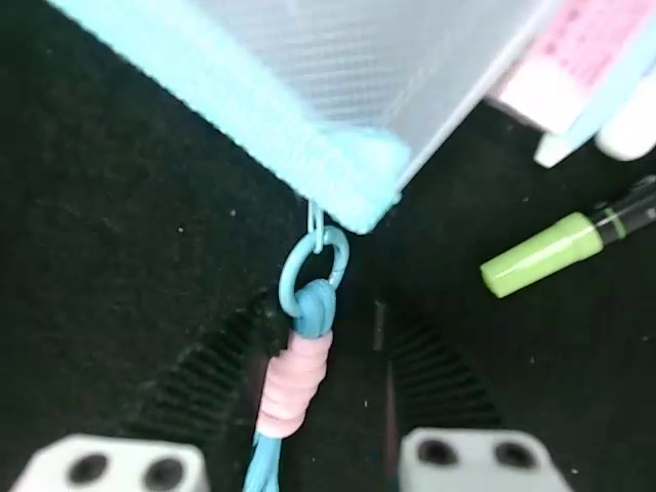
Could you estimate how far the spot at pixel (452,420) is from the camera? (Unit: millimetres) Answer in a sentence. The camera is separated from the spot at pixel (452,420) by 86 millimetres.
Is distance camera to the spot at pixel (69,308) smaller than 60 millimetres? no
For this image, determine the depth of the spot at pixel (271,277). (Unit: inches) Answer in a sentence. Seen from the camera, the spot at pixel (271,277) lies at a depth of 4.8 inches.
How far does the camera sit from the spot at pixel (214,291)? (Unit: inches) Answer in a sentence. Seen from the camera, the spot at pixel (214,291) lies at a depth of 4.9 inches.
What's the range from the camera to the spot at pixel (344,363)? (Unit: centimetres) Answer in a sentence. The estimated depth of the spot at pixel (344,363) from the camera is 13.3 centimetres.
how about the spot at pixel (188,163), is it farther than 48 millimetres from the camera yes
